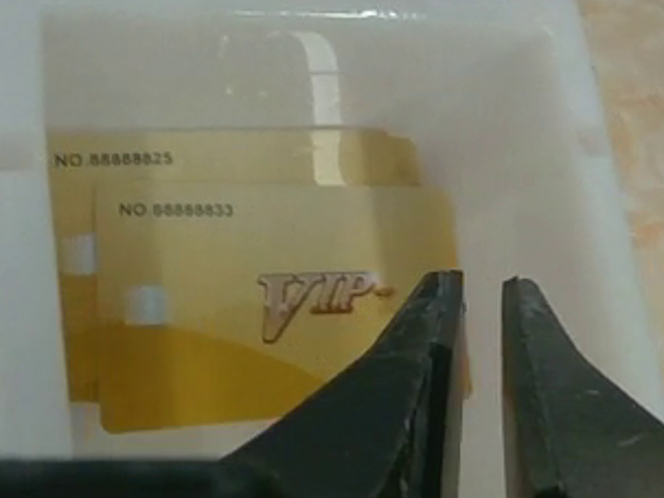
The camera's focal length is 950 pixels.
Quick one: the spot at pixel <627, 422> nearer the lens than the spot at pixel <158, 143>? Yes.
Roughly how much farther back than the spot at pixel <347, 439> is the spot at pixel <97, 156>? 12.0 centimeters.
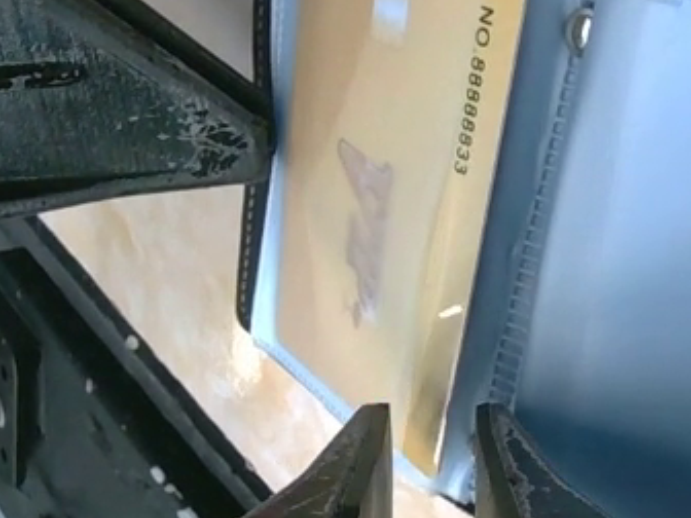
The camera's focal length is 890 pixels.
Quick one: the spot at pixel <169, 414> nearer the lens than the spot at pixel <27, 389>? Yes.
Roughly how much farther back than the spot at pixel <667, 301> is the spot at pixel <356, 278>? 4.7 centimeters.
